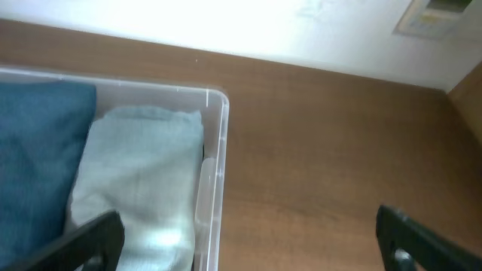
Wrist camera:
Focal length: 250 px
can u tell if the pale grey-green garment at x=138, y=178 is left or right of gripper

left

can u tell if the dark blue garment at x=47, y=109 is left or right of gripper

left

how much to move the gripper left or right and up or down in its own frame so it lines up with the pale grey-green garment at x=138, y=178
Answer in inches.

4.7 inches left, then 3.7 inches down

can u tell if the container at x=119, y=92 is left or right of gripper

left

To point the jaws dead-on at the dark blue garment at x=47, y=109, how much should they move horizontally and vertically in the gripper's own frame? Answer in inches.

9.2 inches left, then 0.9 inches down

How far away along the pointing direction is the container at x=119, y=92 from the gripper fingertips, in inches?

10.8 inches

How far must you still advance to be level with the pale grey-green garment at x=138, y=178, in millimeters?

165 millimeters

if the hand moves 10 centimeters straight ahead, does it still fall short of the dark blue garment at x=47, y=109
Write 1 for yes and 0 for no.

1

